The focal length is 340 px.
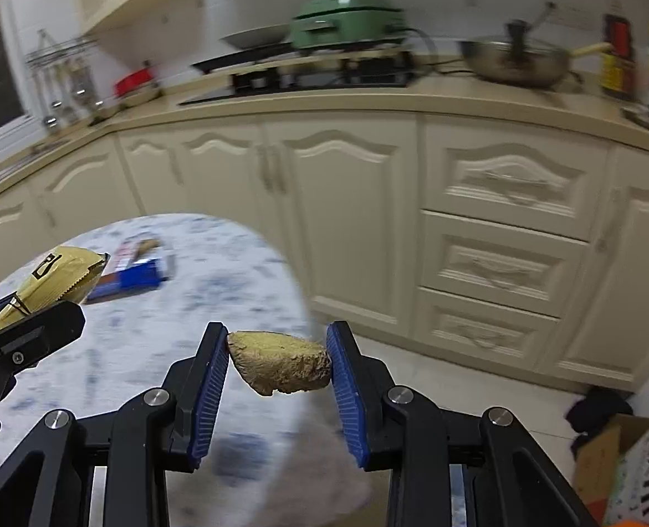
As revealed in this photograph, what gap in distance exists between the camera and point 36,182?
89.0cm

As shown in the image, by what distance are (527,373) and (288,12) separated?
153.4 centimetres

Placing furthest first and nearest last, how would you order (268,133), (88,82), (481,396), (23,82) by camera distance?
1. (88,82)
2. (23,82)
3. (481,396)
4. (268,133)

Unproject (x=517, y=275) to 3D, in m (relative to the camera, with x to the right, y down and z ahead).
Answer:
(0.455, 0.033, 0.709)

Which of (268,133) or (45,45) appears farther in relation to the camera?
(45,45)

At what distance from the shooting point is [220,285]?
33.6cm

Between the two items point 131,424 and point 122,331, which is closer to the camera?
point 131,424

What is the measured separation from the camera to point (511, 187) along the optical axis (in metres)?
0.604

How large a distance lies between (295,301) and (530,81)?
0.722 meters

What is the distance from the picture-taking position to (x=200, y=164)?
997 millimetres

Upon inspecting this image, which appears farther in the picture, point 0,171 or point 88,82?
point 88,82

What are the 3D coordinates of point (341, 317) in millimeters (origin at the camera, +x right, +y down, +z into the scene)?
(57, 178, 1121)

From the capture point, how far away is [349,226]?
2.858 feet

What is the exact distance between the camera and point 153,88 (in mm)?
1530

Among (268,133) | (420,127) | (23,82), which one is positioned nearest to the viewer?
(420,127)

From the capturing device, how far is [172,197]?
3.886 ft

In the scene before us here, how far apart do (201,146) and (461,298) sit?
86.1 cm

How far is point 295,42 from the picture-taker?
0.732m

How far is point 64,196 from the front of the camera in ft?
3.303

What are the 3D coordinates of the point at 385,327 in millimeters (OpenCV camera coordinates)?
(193, 201, 1043)

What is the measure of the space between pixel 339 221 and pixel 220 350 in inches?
31.17

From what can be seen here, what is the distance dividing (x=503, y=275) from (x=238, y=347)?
2.520 feet

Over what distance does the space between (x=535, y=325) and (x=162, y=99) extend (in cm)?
178.6
